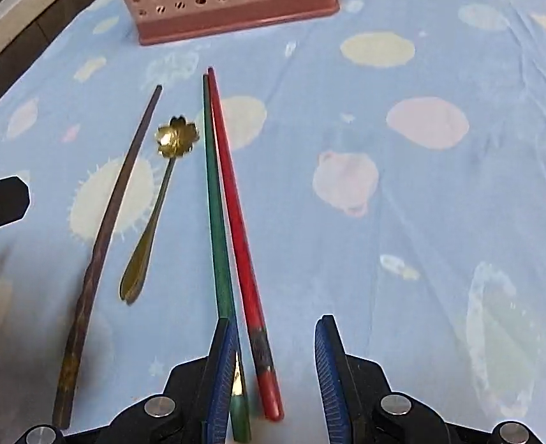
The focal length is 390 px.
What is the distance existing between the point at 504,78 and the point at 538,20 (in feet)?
0.39

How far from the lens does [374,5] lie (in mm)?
297

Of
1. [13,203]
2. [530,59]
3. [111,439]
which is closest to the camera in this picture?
[111,439]

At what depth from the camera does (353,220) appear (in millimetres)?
188

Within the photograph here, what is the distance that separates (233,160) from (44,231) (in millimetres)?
131

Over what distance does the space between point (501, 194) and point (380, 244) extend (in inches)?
2.84

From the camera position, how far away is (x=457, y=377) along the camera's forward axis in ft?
0.46

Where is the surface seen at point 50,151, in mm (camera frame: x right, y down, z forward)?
(-173, -56, 270)

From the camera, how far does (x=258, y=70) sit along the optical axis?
10.52 inches

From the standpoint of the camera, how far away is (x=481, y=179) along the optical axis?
0.19 meters

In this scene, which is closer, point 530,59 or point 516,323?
point 516,323

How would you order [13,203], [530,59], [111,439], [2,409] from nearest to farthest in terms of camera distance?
[111,439] → [13,203] → [2,409] → [530,59]

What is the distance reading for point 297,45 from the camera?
0.28 meters

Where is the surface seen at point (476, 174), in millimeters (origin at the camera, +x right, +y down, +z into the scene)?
(107, -25, 188)

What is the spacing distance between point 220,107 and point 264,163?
0.06m

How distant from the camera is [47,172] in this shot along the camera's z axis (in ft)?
0.84

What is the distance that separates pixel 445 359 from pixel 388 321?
0.03m

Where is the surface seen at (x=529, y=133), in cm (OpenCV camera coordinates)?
(15.2, -5.3, 19.6)

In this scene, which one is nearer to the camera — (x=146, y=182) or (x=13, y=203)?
(x=13, y=203)

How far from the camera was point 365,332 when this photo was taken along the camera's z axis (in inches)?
6.22

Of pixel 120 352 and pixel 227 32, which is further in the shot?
pixel 227 32

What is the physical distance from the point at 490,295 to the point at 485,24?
0.23 metres

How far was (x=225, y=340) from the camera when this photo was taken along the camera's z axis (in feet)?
0.35
